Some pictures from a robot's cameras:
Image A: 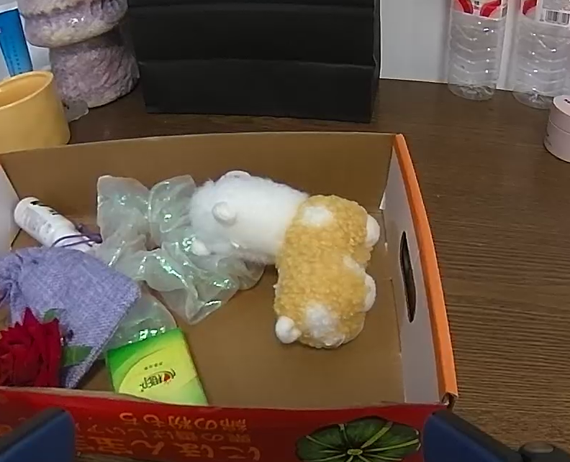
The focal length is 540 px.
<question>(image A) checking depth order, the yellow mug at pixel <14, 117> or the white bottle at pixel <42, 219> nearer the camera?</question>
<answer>white bottle</answer>
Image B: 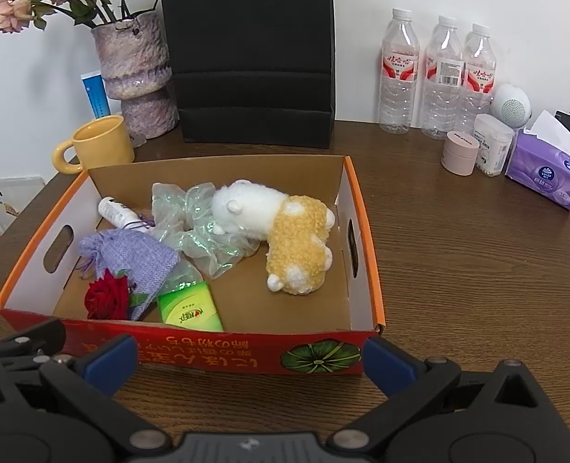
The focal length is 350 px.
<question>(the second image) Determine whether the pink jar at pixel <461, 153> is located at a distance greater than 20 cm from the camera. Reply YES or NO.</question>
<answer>YES</answer>
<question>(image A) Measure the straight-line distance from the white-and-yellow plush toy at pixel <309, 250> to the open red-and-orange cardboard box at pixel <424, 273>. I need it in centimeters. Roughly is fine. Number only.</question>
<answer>7</answer>
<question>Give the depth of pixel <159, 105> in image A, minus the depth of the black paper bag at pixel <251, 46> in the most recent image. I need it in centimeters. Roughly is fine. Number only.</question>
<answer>13</answer>
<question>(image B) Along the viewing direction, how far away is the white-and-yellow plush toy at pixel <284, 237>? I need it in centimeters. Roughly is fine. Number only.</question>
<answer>31</answer>
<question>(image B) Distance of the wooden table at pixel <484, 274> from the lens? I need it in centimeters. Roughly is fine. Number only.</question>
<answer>34</answer>
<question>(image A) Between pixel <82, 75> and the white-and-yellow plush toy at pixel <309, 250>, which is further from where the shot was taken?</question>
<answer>pixel <82, 75></answer>
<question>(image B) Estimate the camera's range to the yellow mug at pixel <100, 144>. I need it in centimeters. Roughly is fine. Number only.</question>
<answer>47</answer>
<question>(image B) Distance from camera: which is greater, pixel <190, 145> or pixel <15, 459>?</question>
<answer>pixel <190, 145></answer>
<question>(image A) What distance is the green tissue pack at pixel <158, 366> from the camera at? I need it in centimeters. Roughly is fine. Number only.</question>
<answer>29</answer>
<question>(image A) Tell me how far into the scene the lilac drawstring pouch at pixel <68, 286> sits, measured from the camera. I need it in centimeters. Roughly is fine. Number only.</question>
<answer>32</answer>
